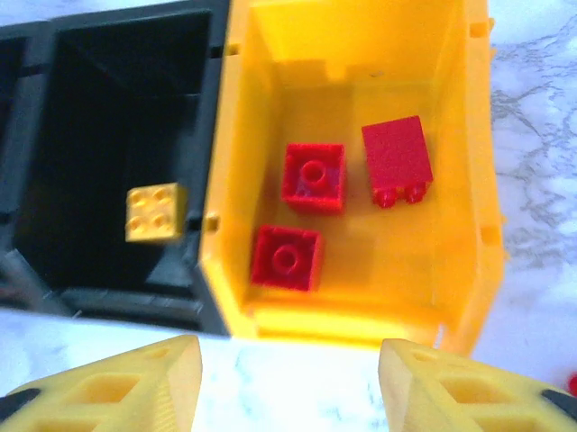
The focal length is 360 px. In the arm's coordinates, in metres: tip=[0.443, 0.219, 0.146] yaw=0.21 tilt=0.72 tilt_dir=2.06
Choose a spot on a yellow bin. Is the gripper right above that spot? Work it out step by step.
Yellow bin: pixel (450, 109)
Where the gripper would land: (333, 334)
Error right in the picture: about 0.064 m
Error up in the picture: about 0.110 m
Picture right, in the arm's axes = (cos(yaw), sin(yaw)) = (cos(0.21), sin(0.21)) = (0.978, 0.208)
Picture up, in the arm's axes = (-sin(yaw), cos(yaw)) = (-0.208, 0.978)
Move = error right * picture right + error up * picture up = 0.064 * (0.978, 0.208) + 0.110 * (-0.208, 0.978) = (0.040, 0.121) m
Goal = tip + move = (0.443, 0.219) + (0.040, 0.121) = (0.483, 0.340) m
Length of the move = sqrt(0.040^2 + 0.121^2) = 0.127 m
Lined up (within 0.02 m)? 0.127 >= 0.02, so no
